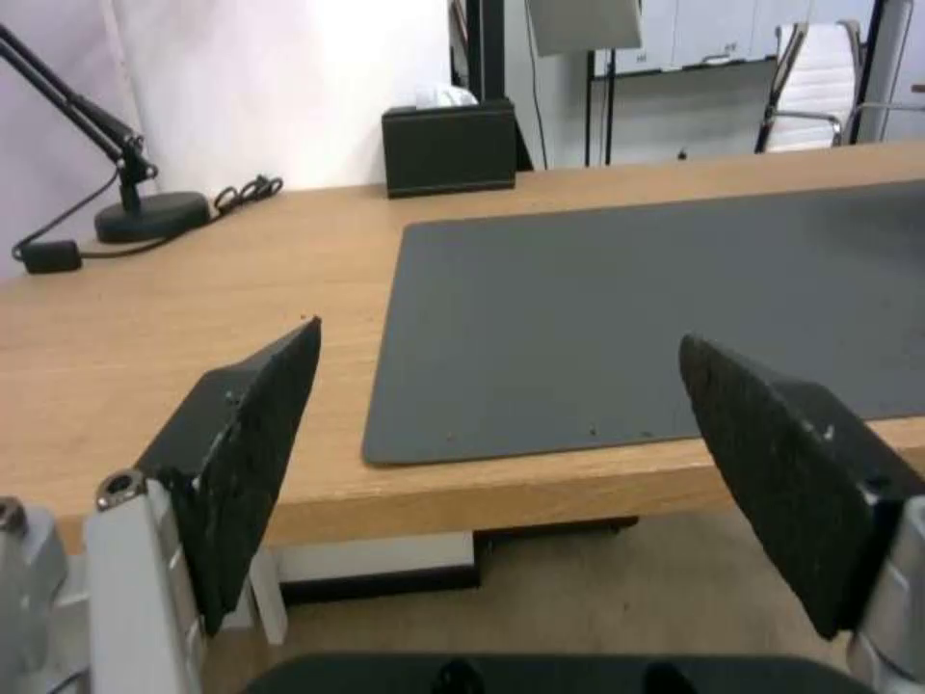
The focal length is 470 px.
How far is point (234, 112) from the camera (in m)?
0.799
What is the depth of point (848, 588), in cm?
7.6
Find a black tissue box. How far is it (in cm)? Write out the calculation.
Pixel: (458, 147)
Endpoints: (385, 153), (514, 142)
Size in the image = sqrt((514 - 385)**2 + (153 - 142)**2) = 129 px
Real size ~ 19.7 cm
Depth = focal length * real size / size in the image = 470 * 19.7 / 129 = 71.8 cm
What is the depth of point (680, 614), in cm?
109.1
